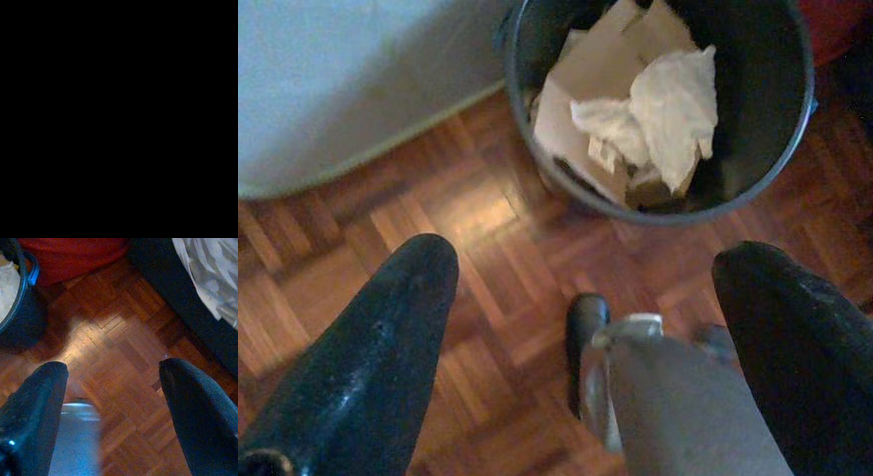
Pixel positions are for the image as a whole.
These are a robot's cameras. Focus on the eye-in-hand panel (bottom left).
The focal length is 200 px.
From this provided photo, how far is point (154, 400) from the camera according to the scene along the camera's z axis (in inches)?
26.00

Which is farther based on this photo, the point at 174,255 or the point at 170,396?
the point at 174,255

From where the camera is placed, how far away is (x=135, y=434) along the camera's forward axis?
653 mm

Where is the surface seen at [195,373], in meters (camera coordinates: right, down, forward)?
(0.029, 0.006, 0.079)

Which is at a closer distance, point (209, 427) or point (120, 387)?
point (209, 427)

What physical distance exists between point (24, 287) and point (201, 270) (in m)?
0.38

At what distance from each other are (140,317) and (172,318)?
107mm

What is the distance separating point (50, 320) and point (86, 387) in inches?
9.78

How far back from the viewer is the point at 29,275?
0.45 metres

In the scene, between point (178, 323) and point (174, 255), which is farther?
point (178, 323)

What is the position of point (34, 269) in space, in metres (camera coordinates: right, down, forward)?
(-0.205, -0.209, 0.470)

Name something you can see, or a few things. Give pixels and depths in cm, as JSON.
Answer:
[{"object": "patterned blanket", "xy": [230, 282], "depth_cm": 42.2}]

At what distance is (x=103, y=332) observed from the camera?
2.161 ft

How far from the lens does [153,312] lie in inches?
26.35

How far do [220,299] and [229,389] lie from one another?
34.4 centimetres

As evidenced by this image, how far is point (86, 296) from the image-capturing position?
0.66 meters

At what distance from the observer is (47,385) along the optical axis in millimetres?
71

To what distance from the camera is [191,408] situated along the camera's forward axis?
0.243ft
